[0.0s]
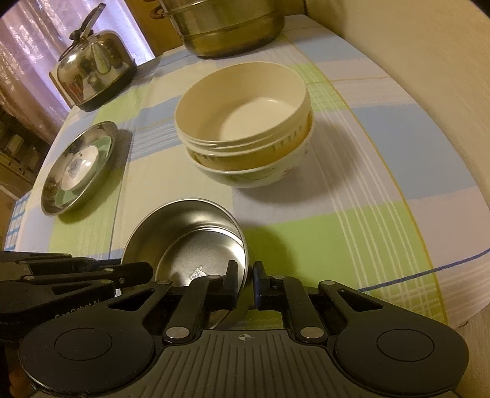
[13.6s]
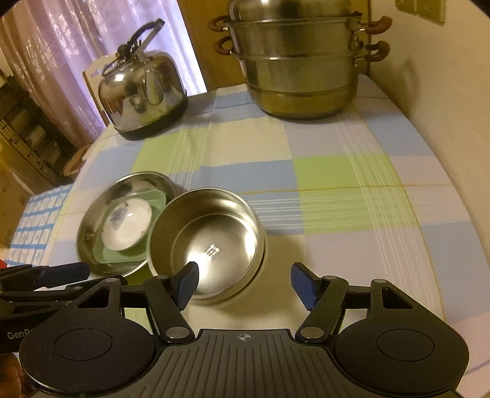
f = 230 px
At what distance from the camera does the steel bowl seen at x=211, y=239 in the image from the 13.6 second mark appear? approx. 25.0 centimetres
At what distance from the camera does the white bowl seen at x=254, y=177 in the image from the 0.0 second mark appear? approx. 17.9 centimetres
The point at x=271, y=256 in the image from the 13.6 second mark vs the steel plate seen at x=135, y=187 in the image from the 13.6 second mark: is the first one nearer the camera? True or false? true
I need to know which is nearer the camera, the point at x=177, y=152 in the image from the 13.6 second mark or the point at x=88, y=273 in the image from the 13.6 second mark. the point at x=88, y=273 in the image from the 13.6 second mark
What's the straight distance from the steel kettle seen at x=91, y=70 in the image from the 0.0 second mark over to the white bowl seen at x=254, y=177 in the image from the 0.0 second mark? approx. 56.7 centimetres
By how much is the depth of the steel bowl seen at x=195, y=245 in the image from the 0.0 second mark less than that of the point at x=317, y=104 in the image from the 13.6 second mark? 19.8 centimetres
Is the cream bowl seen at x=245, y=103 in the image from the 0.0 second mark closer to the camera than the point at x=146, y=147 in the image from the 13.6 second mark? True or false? true
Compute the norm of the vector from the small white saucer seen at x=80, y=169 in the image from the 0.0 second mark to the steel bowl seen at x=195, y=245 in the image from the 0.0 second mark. approx. 34.8 centimetres
